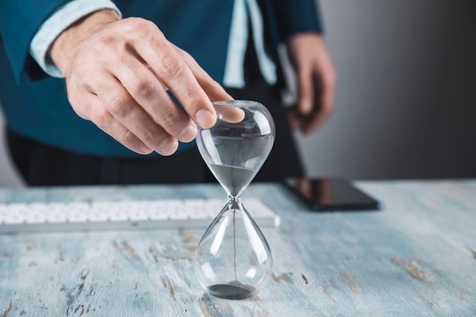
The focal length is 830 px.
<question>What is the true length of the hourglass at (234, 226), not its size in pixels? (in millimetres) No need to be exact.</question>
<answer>About 148mm</answer>
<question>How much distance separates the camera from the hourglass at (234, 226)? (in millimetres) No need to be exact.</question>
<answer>About 626mm</answer>
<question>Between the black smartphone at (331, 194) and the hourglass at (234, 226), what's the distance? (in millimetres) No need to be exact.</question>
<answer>About 297mm</answer>
